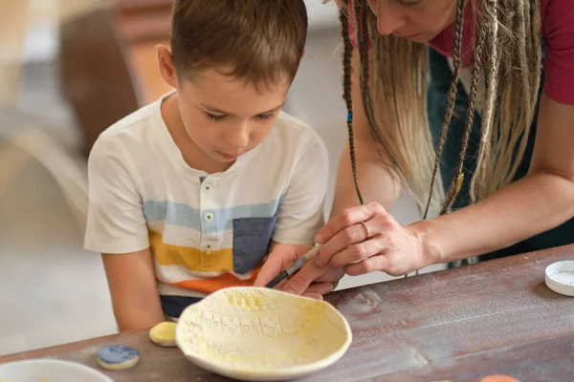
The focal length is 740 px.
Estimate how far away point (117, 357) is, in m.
0.904
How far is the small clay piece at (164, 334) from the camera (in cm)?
94.8
